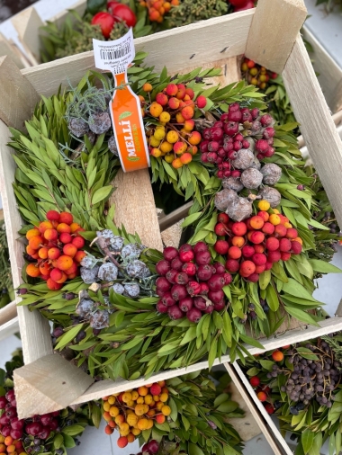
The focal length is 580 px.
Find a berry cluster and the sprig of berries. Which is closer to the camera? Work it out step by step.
Berry cluster: pixel (256, 242), depth ≈ 47.9 cm
Sprig of berries: pixel (173, 122), depth ≈ 53.2 cm
Comparison: 47.9 < 53.2
Closer to the camera: berry cluster
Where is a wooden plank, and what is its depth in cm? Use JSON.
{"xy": [158, 50], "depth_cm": 57.7}
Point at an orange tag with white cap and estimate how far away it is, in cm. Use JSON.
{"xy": [123, 102], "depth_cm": 51.7}
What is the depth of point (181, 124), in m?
0.526
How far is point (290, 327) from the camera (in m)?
0.537
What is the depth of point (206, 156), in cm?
51.5
